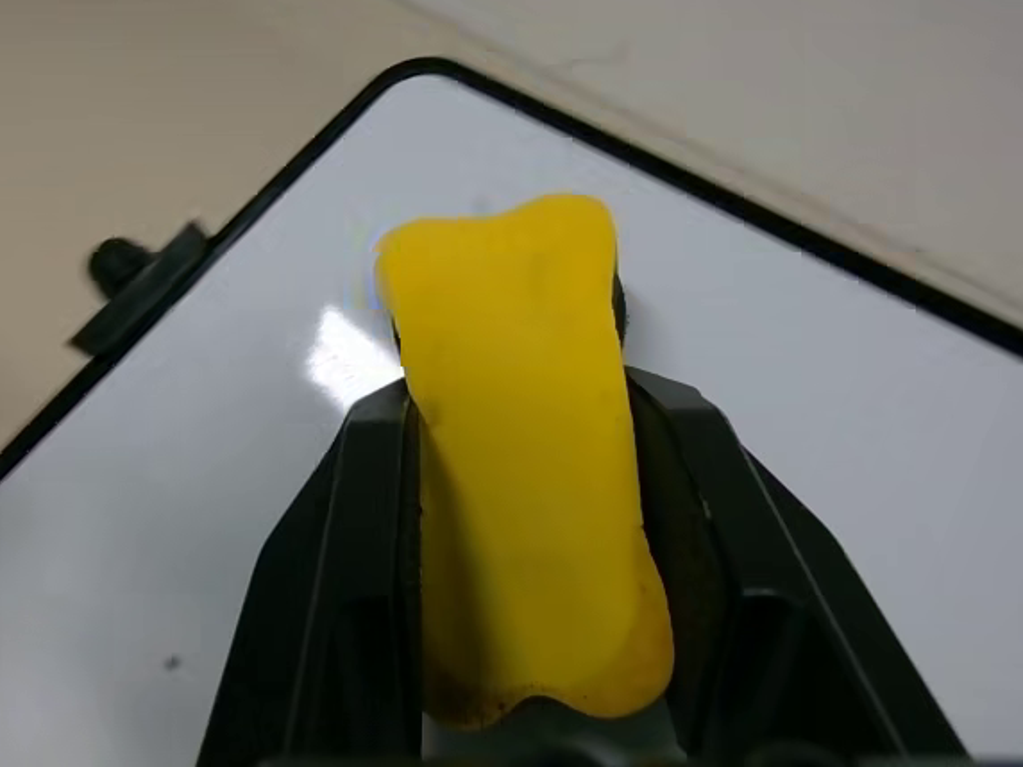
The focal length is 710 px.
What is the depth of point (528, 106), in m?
0.137
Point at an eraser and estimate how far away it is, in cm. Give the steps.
Location: (519, 447)
Edges: (496, 214), (554, 697)
Apparent span = √((554 - 496)² + (697 - 214)²) = 486 px
Real span ≈ 6.4 cm
Distance = focal length · real span / apparent span = 710 · 6.4 / 486 = 9.3 cm
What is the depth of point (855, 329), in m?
0.106
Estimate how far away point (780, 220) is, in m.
0.128
